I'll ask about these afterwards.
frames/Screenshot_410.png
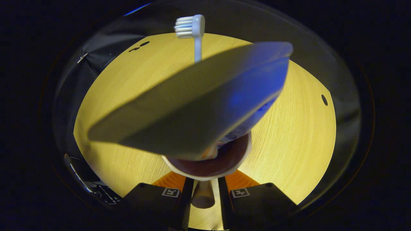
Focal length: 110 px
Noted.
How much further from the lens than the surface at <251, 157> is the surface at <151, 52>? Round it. about 4 inches
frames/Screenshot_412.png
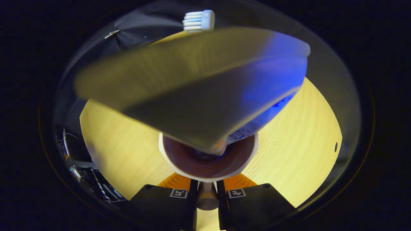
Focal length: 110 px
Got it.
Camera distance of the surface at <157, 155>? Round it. about 7 inches
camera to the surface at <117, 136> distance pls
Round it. about 7 inches
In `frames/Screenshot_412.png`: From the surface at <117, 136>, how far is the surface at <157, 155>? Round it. about 5 inches
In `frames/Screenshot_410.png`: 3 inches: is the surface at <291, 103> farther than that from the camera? yes
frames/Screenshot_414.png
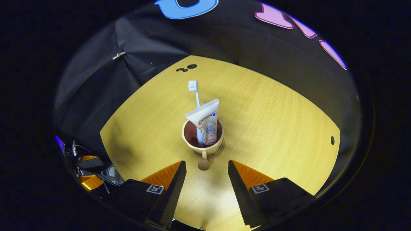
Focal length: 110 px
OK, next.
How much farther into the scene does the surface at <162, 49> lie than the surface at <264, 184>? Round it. about 17 inches
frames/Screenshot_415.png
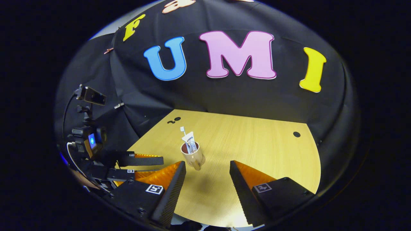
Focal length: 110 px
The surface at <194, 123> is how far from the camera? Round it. about 28 inches
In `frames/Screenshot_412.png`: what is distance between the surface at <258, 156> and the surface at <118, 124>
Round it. about 13 inches
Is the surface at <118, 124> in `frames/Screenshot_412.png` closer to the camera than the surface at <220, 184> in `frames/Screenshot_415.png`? yes
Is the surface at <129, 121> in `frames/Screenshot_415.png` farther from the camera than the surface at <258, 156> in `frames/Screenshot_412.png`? yes
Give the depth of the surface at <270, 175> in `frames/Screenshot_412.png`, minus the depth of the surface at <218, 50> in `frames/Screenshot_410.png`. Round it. -4 inches
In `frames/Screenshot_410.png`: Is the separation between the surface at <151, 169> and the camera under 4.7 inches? no
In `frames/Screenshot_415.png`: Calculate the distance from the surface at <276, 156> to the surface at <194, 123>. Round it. about 22 inches
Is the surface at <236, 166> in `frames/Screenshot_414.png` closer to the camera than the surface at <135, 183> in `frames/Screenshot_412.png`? yes
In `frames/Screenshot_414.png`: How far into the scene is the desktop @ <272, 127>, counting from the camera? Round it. about 10 inches
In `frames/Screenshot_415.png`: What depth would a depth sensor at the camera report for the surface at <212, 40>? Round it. about 15 inches
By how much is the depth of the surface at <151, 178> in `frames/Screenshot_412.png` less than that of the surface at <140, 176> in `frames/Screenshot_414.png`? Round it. 3 inches
